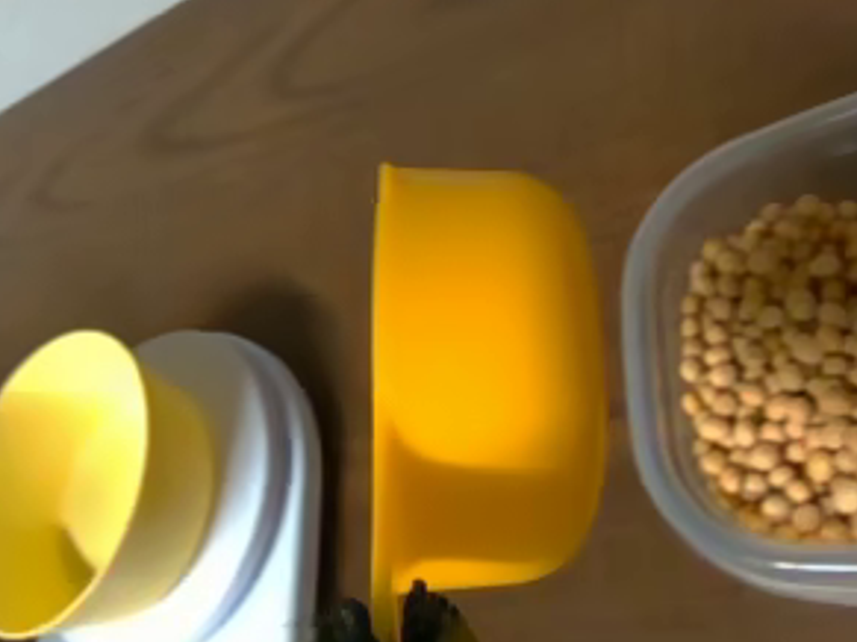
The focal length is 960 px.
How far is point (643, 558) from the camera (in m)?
0.300
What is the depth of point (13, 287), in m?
0.606
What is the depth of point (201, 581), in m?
0.360
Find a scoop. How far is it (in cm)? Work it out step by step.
Pixel: (487, 331)
Opposite edges: (488, 172), (488, 584)
Apparent size = 584 - 172 = 412 px
True size ~ 4.7 cm
Depth = focal length * true size / apparent size = 960 * 4.7 / 412 = 11.0 cm
